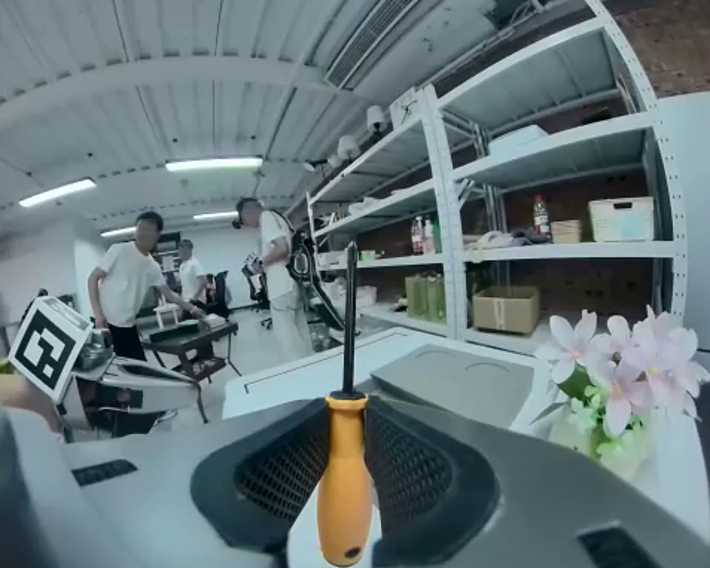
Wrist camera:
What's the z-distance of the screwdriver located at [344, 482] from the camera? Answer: Roughly 9.8 cm.
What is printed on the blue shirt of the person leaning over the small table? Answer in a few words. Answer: The shirt is white, not blue.
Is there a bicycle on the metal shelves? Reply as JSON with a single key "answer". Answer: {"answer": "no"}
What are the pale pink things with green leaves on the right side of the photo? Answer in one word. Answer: Flowers
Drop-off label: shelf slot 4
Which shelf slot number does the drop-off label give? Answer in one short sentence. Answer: The label gives shelf slot 4.
